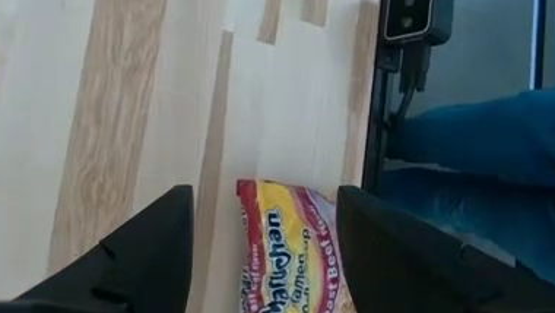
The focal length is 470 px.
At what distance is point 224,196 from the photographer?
33.3 cm

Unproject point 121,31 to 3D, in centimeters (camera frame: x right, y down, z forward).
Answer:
(-10.1, -8.1, 29.4)

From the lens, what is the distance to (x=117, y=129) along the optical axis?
293mm

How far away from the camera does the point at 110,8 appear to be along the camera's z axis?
290 millimetres

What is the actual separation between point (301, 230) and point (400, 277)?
243 millimetres

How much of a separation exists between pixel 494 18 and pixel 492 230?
1.26 meters

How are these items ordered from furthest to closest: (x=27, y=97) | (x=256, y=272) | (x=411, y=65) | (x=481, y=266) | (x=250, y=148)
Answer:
1. (x=411, y=65)
2. (x=250, y=148)
3. (x=256, y=272)
4. (x=27, y=97)
5. (x=481, y=266)

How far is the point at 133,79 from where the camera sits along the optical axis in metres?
0.30

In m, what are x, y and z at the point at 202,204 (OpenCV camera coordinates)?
(-0.052, 0.032, 0.324)

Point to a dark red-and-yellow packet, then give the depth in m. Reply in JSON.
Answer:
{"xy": [291, 283], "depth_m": 0.308}

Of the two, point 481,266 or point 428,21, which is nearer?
point 481,266

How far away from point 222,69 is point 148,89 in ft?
0.19

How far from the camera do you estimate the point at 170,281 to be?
0.08 metres

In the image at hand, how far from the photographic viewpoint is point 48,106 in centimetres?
27.0

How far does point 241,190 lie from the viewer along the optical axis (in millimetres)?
310

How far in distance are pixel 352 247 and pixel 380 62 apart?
333 millimetres

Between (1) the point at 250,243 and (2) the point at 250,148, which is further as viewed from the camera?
(2) the point at 250,148

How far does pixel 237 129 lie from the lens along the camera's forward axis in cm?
34.0
